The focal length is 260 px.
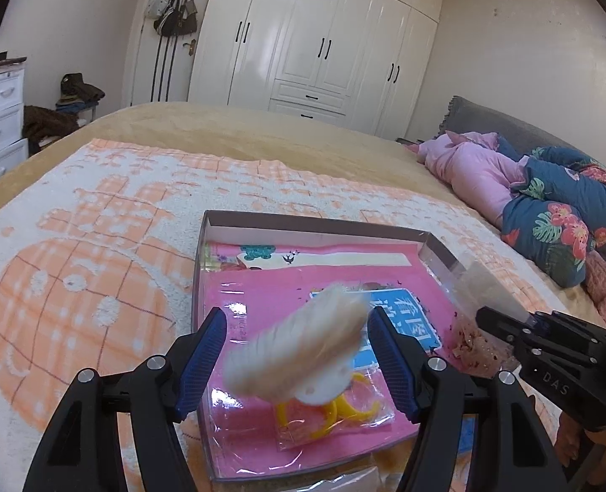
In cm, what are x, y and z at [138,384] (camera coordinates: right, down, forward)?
(-4.9, 4.1, 5.8)

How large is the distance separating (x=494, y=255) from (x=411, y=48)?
9.131 ft

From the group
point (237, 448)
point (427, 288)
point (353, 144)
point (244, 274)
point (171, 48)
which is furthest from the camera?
point (171, 48)

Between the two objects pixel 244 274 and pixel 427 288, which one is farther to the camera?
pixel 427 288

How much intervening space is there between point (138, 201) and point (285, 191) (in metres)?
0.22

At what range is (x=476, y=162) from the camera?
0.75 metres

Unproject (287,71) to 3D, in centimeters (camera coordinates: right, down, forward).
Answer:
(-13.9, -166.1, 206.6)

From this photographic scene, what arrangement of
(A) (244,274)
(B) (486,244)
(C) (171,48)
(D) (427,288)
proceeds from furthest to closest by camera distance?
(C) (171,48)
(B) (486,244)
(D) (427,288)
(A) (244,274)

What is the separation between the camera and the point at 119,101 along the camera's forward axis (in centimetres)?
212.3

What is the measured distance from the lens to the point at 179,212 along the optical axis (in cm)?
28.8

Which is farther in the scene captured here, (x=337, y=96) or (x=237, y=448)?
(x=337, y=96)

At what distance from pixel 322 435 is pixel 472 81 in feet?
8.76

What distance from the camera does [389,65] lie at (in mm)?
2136

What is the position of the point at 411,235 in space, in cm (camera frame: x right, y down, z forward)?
(15.0, -1.4, 33.6)

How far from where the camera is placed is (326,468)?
0.09m

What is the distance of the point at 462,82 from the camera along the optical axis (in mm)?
1733

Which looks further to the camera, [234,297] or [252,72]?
[252,72]

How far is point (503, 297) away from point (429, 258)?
18.3 centimetres

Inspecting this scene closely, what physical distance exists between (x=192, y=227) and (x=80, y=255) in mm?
131

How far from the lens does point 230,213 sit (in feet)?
0.82

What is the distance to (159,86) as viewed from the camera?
87.07 inches

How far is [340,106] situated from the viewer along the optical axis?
235.4cm

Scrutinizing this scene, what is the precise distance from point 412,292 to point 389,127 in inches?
109.85
